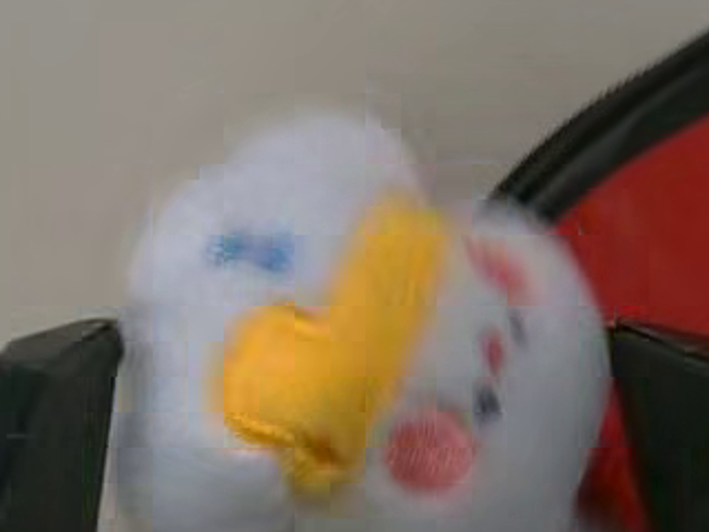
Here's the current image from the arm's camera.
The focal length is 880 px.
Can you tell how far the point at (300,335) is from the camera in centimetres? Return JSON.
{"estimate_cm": 10}
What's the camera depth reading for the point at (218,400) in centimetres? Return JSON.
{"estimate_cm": 10}
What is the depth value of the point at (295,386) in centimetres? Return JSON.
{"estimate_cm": 9}
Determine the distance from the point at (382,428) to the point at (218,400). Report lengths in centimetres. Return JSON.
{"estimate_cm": 2}
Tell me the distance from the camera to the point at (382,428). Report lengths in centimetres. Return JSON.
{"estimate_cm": 9}
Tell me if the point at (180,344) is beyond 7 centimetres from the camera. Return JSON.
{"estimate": true}
